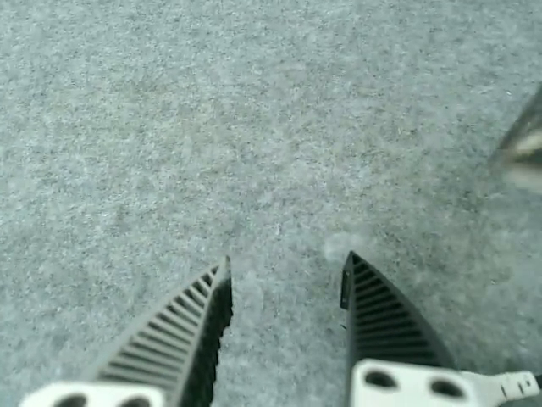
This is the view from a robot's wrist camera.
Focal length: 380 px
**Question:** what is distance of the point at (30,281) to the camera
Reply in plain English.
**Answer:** Close to 21.7 centimetres.

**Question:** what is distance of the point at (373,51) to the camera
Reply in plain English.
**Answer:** Close to 26.4 centimetres.

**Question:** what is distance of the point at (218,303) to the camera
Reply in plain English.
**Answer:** Close to 10.9 centimetres.

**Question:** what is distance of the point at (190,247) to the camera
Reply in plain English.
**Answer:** Close to 21.7 centimetres.

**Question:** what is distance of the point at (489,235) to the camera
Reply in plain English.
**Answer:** Close to 20.5 centimetres.

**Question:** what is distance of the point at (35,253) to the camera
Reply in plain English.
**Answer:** Close to 22.4 centimetres.

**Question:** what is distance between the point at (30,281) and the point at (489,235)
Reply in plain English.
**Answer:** Looks like 25.4 centimetres.

